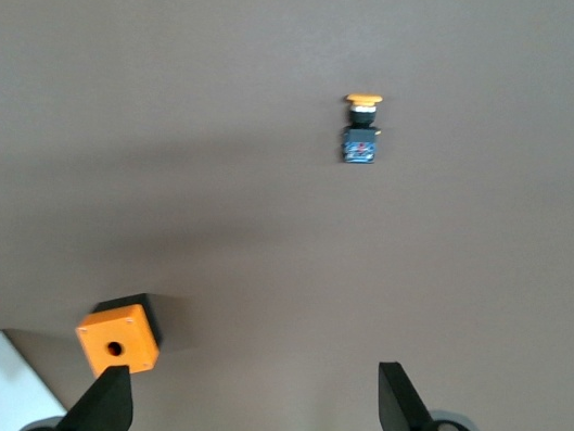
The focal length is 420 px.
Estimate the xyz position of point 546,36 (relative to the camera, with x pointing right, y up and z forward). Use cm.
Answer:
(29.8, 20.6, 48.3)

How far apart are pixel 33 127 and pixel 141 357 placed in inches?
12.10

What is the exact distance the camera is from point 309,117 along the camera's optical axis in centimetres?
50.1

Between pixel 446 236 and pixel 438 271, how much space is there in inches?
2.02

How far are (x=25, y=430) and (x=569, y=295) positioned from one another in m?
0.665

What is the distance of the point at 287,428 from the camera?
24.87 inches

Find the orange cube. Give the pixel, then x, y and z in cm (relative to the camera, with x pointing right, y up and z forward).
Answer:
(119,341), at (-20.5, -15.4, 50.9)

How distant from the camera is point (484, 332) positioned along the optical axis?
0.595m

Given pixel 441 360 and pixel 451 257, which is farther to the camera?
pixel 441 360

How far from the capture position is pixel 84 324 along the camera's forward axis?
1.673 ft

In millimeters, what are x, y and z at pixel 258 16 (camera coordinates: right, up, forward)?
(-32, 221, 467)

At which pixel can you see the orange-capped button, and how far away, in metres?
(360, 129), 0.481 metres

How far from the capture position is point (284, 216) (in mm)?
536

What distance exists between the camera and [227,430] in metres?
0.630

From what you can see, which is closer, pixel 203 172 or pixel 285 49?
pixel 285 49

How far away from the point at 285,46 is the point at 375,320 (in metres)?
0.376

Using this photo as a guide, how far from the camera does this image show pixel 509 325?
1.946 feet

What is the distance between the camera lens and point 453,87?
19.52 inches

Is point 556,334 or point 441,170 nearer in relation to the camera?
point 441,170
